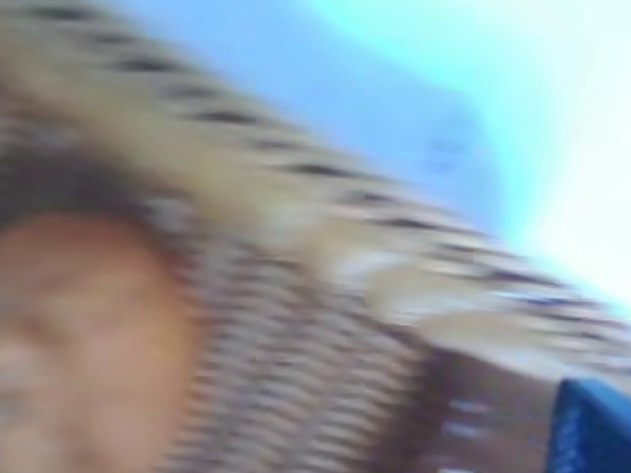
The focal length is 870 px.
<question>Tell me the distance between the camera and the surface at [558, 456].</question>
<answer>0.122 m</answer>
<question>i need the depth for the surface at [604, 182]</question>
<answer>0.232 m</answer>
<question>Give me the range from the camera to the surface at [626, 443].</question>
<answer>0.103 m</answer>
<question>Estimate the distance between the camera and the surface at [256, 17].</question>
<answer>0.229 m</answer>
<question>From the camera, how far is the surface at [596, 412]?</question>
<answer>0.110 m</answer>
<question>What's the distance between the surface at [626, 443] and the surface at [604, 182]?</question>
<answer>0.139 m</answer>
